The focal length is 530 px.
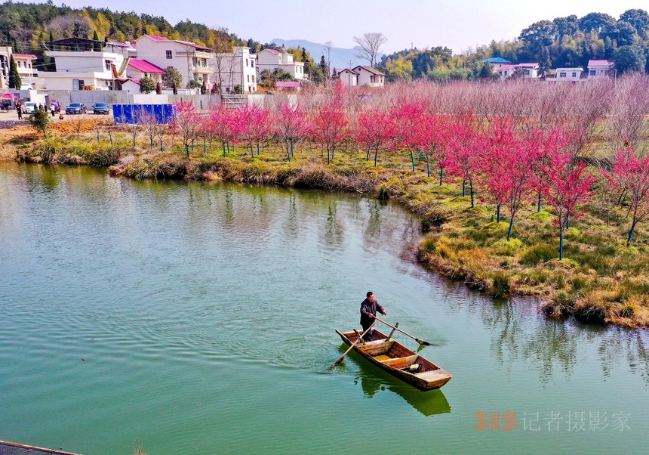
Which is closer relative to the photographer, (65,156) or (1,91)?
(65,156)

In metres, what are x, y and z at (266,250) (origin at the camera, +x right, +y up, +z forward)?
(-2.64, -1.05, 24.28)

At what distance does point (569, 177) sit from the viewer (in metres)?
20.8

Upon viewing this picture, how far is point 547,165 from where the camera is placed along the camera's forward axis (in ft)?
96.6

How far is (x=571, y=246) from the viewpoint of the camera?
71.3ft

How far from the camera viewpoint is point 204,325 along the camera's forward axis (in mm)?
16859

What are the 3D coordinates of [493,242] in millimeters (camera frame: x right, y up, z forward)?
(7320, -639, 23031)

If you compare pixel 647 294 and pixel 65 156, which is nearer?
pixel 647 294

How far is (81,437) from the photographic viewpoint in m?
11.9

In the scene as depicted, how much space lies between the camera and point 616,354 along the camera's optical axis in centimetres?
1587

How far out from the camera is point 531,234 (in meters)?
23.5

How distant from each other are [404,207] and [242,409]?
22114 mm

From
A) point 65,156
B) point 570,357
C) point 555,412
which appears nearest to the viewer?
point 555,412

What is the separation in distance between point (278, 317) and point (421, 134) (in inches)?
900

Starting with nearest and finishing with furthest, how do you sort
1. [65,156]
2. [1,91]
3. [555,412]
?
[555,412] < [65,156] < [1,91]

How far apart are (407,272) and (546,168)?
386 inches

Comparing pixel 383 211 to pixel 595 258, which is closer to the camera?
pixel 595 258

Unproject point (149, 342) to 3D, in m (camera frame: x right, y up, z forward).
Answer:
(-5.22, -3.42, 15.78)

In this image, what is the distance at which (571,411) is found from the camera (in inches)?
520

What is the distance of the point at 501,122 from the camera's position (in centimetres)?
3544

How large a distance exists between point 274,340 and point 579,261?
1232 cm

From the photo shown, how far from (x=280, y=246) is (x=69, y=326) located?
34.4 feet

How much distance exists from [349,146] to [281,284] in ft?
96.3
